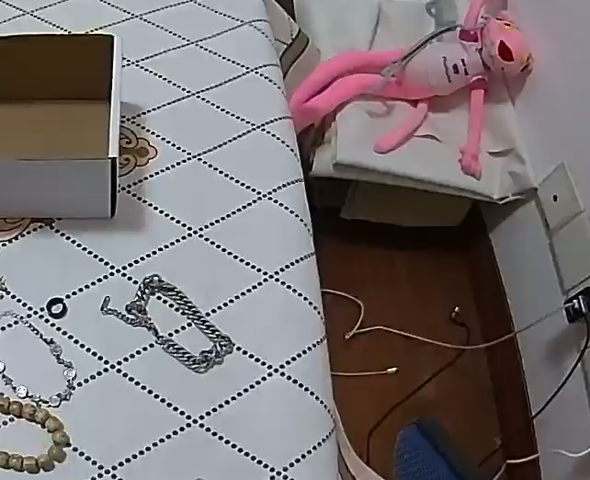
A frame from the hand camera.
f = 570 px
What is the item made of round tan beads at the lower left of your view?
A beaded bracelet
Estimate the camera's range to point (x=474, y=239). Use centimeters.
Point (x=474, y=239) sits about 99.1 centimetres away.
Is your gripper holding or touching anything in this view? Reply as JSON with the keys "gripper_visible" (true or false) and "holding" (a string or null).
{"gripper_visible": false, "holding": null}
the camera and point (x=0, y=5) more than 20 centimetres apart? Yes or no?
yes
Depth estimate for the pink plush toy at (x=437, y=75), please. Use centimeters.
That's 87.2 centimetres.
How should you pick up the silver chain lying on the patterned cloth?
Pinch a few of its links gently and lift slowly, letting the rest hang freely so it doesn't snag or tangle.
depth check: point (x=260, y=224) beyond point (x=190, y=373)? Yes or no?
yes
